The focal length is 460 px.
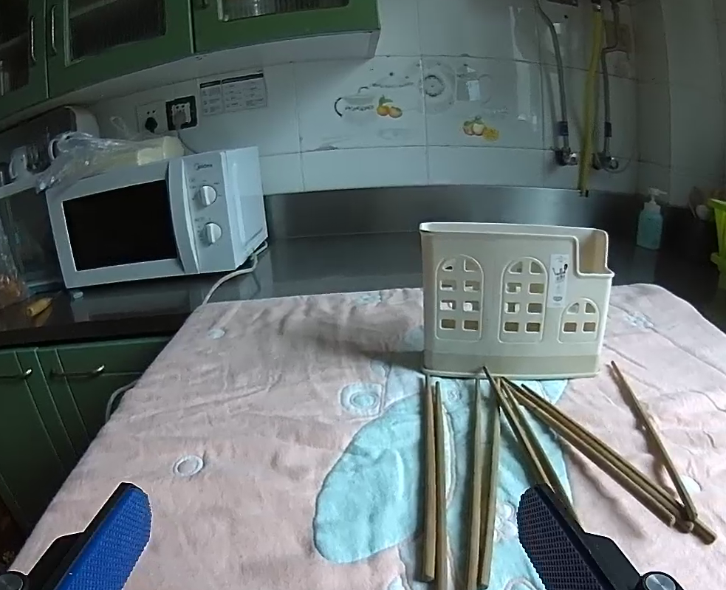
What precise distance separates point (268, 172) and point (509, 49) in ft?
2.422

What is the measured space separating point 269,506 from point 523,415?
22.3 centimetres

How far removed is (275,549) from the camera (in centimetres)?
25.0

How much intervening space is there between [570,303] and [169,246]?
748 millimetres

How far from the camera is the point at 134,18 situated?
0.749 m

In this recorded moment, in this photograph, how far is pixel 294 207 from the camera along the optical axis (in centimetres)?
118.6

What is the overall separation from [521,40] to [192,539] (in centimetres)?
129.3

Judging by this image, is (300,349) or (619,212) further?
(619,212)

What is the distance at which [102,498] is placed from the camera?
0.929ft

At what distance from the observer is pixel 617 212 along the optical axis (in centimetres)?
118.6

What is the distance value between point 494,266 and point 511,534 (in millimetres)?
235

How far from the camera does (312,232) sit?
120.4 cm

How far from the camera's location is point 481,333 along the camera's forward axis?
0.427 meters

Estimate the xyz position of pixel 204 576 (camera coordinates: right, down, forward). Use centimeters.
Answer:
(-9.6, 16.8, 22.5)

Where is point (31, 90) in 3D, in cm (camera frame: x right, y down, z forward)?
(-73.7, -50.7, 76.5)

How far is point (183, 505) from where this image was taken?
28.3 cm

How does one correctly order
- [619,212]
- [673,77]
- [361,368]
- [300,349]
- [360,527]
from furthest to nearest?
[619,212], [673,77], [300,349], [361,368], [360,527]

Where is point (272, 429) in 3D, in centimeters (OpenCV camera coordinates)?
(-7.7, 11.4, 37.1)

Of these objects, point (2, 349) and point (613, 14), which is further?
point (613, 14)

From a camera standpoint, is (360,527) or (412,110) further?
(412,110)

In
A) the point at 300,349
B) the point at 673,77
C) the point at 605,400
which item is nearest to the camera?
the point at 605,400

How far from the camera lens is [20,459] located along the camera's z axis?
2.730 ft

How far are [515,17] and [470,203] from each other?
0.560 meters
